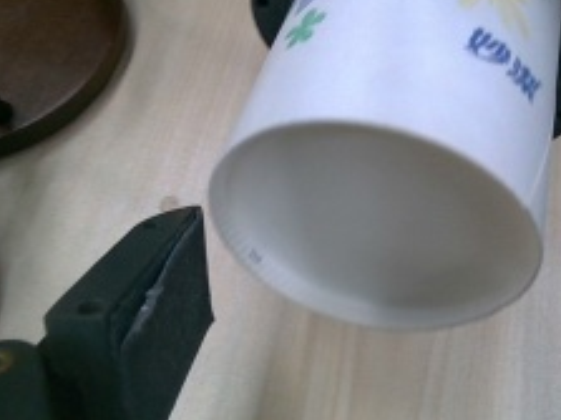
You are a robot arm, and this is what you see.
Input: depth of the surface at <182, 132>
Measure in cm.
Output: The camera is 19cm from the surface at <182, 132>.
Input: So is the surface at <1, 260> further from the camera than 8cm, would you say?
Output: yes
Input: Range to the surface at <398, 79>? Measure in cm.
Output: 7cm from the camera.
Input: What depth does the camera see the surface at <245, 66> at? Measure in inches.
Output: Its depth is about 8in.
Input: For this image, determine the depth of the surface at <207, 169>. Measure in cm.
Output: I'd estimate 19cm.
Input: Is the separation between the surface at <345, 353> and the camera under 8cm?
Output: no
